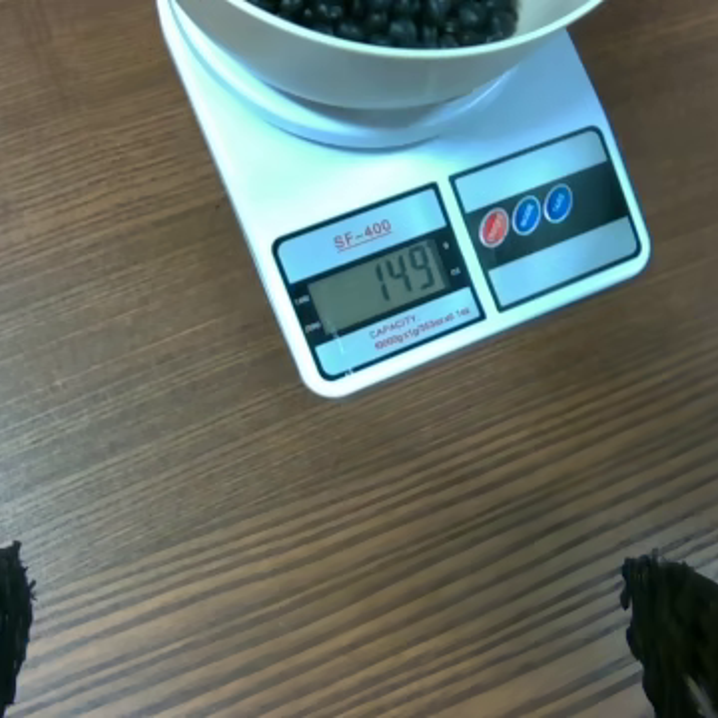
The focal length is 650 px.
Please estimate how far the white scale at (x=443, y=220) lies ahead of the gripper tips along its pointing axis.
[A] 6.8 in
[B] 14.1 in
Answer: A
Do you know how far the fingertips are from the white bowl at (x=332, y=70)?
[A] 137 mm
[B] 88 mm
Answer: A
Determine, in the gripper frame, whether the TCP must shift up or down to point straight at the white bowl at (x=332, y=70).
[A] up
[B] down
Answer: A
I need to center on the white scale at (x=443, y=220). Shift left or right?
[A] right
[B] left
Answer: A
